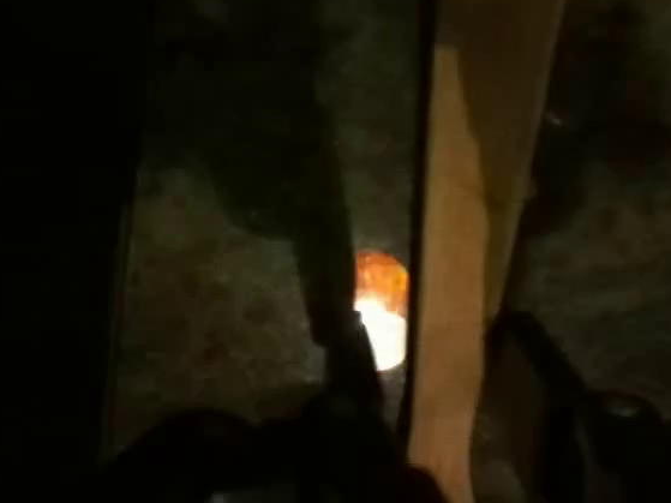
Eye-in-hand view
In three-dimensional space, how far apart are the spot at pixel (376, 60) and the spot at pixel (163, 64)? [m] 0.036
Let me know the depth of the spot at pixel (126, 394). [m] 0.183
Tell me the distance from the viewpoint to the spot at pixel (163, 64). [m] 0.147
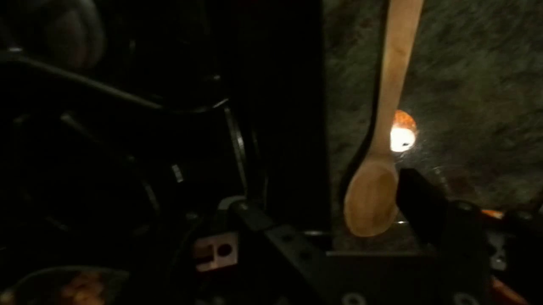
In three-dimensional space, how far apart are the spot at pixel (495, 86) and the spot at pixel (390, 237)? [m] 0.165
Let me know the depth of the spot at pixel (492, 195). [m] 0.266
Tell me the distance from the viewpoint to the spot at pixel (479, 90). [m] 0.216
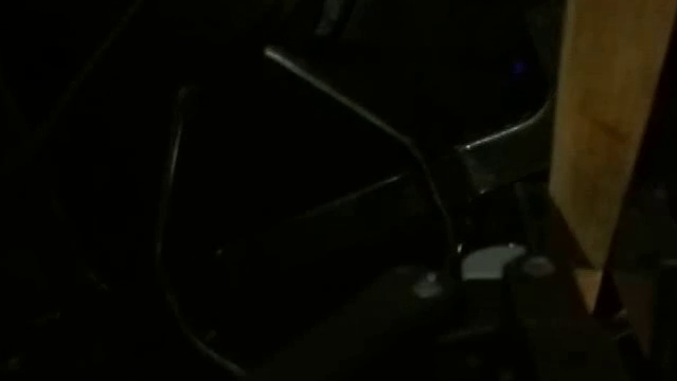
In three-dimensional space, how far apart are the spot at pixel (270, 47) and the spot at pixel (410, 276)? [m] 0.156
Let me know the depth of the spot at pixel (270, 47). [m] 0.266
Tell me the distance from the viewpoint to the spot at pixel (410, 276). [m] 0.126
